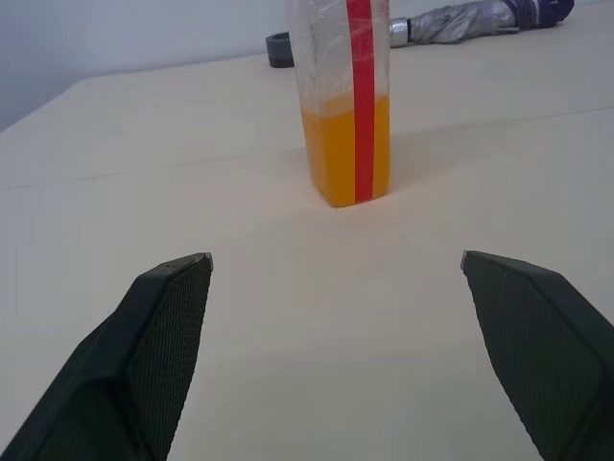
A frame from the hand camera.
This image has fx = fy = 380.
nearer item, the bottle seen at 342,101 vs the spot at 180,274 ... The spot at 180,274.
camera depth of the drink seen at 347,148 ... 0.213 m.
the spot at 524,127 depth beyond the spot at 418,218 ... 0.069 m.
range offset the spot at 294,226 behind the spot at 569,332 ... 0.170 m.
